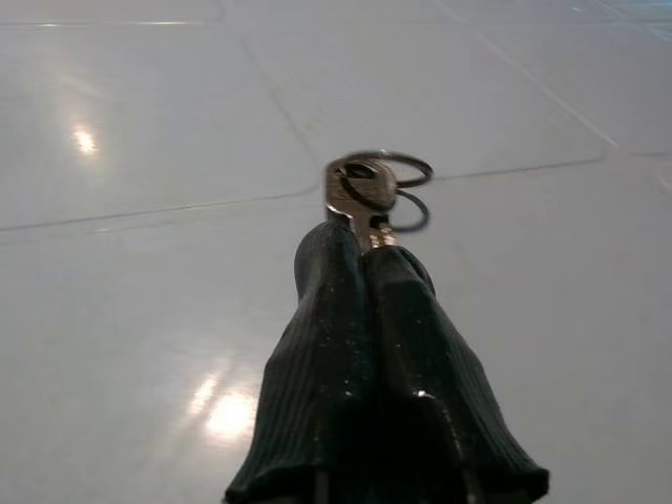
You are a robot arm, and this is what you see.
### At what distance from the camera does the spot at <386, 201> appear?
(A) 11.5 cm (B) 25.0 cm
(A)

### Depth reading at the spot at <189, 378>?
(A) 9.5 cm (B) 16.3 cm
(A)

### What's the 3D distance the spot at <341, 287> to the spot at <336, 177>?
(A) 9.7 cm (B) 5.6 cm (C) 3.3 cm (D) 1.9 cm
(B)

